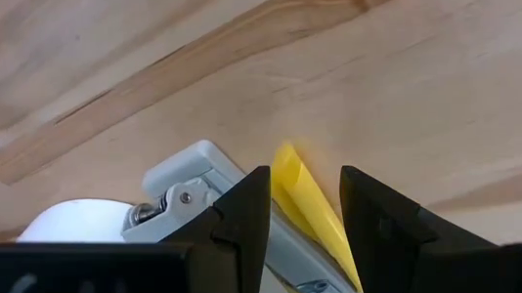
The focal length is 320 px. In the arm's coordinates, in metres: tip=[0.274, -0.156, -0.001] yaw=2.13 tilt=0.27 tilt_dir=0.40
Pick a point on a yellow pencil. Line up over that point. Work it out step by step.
Yellow pencil: at (299, 191)
Where the gripper would land: (309, 159)
Offset right in the image ~ -0.003 m
Offset up in the image ~ -0.011 m
Image right, in the arm's axes = (cos(yaw), sin(yaw)) = (cos(2.13), sin(2.13)) = (-0.531, 0.848)
Image up, in the arm's axes = (-sin(yaw), cos(yaw)) = (-0.848, -0.531)
Move = offset right * image right + offset up * image up = -0.003 * (-0.531, 0.848) + (-0.011) * (-0.848, -0.531) = (0.011, 0.003) m
New position = tip + move = (0.274, -0.156) + (0.011, 0.003) = (0.285, -0.153) m
Length of the move = sqrt(0.011**2 + 0.003**2) = 0.011 m
Lined up before moving (within 0.02 m)? 0.011 < 0.02, so yes
